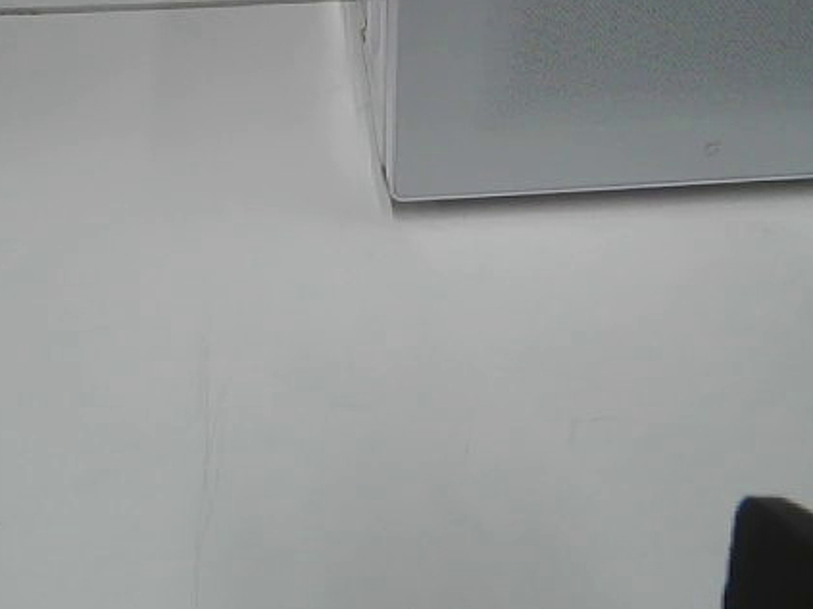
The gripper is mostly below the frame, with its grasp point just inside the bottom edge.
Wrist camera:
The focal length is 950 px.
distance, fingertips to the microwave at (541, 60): 0.40 m.
